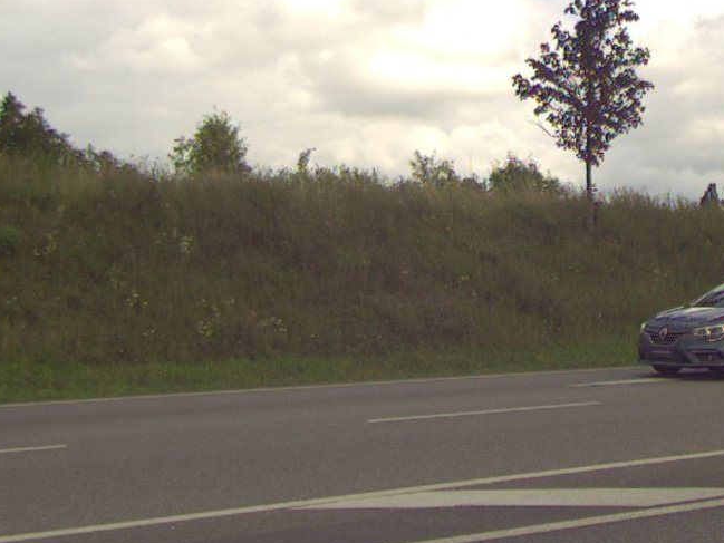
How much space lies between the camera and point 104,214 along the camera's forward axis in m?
20.4

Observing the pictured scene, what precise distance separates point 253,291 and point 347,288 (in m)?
1.91

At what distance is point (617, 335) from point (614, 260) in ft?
10.1

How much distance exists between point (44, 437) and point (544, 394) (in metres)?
5.51

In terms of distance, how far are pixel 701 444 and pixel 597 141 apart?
1845 cm

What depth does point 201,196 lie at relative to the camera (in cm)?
2107

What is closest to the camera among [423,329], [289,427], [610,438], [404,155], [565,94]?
[610,438]

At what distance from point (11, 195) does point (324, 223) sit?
5.94 m

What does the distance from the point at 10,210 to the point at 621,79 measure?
13.9 metres

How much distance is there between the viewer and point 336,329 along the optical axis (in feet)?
64.0

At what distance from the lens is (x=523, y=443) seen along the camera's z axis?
874 cm

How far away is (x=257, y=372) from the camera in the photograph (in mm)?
16397

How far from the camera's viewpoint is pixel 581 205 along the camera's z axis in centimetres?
2612

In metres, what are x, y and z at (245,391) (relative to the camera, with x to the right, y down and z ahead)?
(-1.37, 1.37, 13.24)

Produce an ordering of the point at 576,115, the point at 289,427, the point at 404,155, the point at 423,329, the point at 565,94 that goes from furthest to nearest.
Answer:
the point at 404,155 → the point at 565,94 → the point at 576,115 → the point at 423,329 → the point at 289,427

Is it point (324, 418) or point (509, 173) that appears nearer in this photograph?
point (324, 418)

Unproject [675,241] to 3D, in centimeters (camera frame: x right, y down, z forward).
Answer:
(779, -71, 2680)

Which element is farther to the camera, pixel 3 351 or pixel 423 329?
pixel 423 329

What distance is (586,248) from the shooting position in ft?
80.8

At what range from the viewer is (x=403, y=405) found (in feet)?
38.0

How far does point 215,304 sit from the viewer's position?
18990 millimetres

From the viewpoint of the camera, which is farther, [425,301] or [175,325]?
[425,301]

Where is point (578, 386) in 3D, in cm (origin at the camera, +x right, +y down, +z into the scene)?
(264, 134, 1330)
